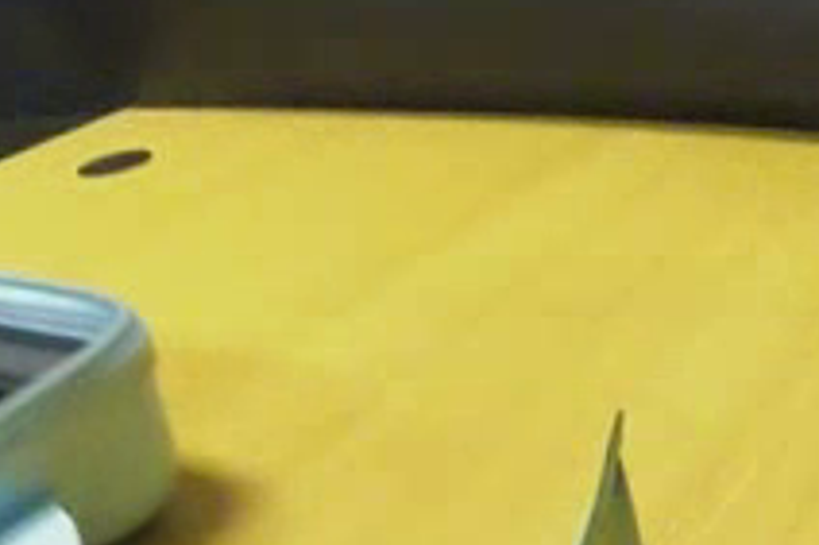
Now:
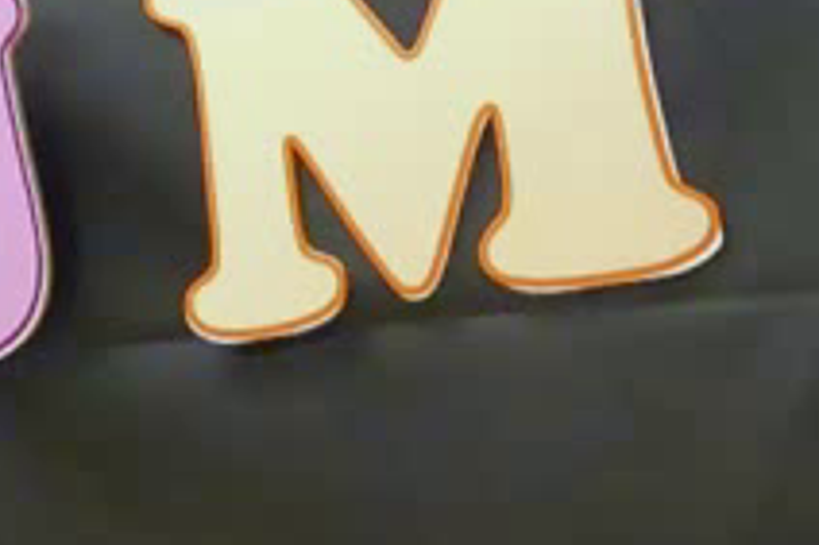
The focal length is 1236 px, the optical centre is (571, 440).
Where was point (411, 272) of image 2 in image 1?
out of view
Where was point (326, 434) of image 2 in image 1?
out of view
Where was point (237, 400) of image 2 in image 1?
out of view
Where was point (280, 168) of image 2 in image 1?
out of view
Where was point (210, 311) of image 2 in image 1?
out of view
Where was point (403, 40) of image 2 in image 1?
out of view
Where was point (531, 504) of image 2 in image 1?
out of view
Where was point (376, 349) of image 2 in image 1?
out of view
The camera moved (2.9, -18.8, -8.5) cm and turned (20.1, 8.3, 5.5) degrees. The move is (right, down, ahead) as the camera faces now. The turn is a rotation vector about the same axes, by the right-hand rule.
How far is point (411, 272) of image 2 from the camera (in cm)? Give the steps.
In image 1: out of view, so can't triangulate
Estimated depth ≈ 81.0 cm
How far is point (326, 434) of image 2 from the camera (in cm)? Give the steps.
In image 1: out of view, so can't triangulate
Estimated depth ≈ 85.1 cm
